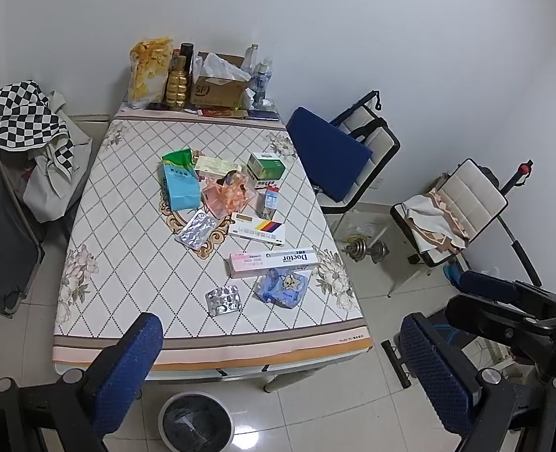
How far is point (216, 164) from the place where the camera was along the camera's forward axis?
0.861m

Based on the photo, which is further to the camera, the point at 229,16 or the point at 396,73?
the point at 396,73

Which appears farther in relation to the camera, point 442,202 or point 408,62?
point 442,202

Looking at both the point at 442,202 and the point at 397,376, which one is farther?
the point at 442,202

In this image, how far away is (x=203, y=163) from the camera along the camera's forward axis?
2.757 feet

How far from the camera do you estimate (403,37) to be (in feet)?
3.603

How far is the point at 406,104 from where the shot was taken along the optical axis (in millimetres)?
1430

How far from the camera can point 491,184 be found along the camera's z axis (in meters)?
1.411

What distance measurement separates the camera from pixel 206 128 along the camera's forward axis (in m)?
0.987

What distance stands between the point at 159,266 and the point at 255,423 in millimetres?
856

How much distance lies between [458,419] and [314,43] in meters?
1.353

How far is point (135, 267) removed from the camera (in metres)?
0.567

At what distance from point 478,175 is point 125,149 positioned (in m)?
1.870

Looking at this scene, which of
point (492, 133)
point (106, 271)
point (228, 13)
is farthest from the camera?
point (492, 133)

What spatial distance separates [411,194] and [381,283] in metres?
0.827

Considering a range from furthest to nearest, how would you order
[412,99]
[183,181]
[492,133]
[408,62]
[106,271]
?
[492,133]
[412,99]
[408,62]
[183,181]
[106,271]

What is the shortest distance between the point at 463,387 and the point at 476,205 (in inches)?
73.33

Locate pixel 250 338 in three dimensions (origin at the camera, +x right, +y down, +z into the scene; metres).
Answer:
(-0.056, 0.224, 0.546)

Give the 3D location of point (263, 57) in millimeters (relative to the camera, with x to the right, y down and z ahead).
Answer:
(-63, -739, 1116)

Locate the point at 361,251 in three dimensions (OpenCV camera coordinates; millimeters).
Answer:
(524, 160, 1754)

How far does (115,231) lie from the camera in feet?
1.988

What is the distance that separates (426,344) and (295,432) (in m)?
1.252

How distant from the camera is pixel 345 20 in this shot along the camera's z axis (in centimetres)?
101.2
